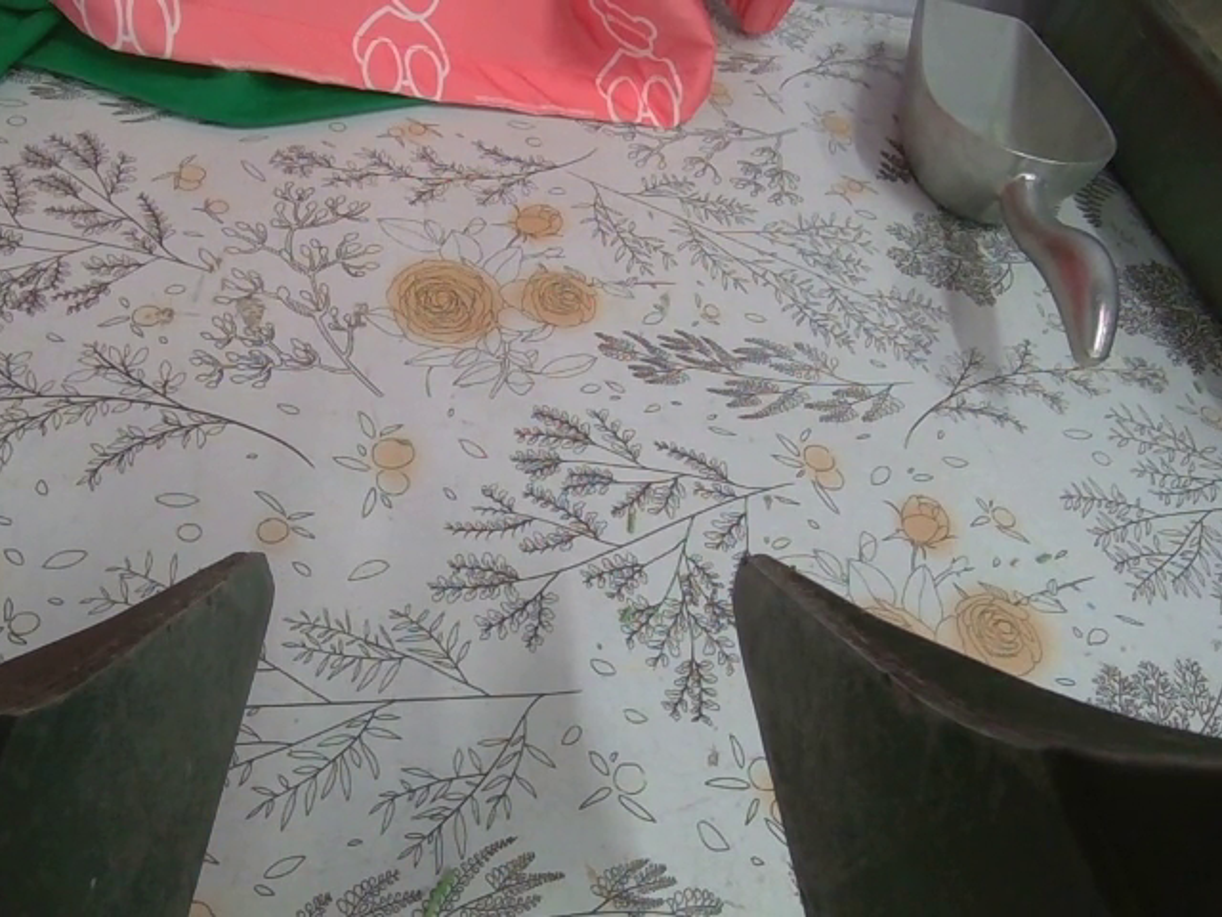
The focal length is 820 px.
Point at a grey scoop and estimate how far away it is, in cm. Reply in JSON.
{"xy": [991, 86], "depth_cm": 36.8}
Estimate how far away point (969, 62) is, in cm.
36.9
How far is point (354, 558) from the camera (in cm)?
22.6
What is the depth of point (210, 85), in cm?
31.6
